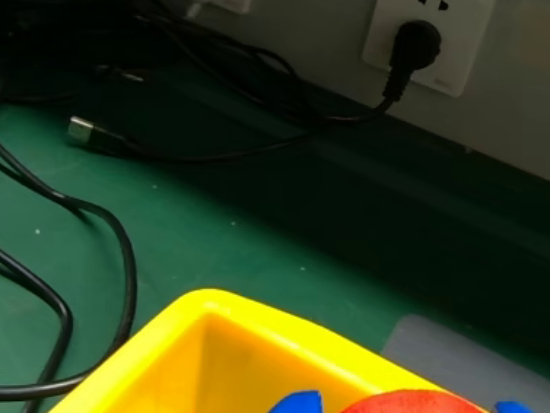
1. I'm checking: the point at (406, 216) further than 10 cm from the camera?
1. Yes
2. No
1
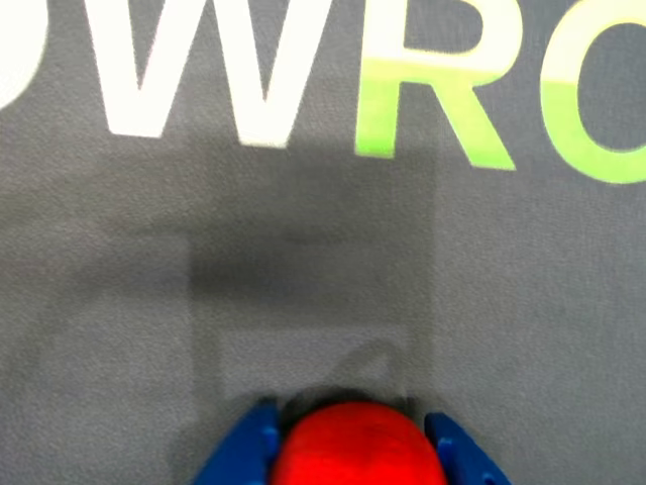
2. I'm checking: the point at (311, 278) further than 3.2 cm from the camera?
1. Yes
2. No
1
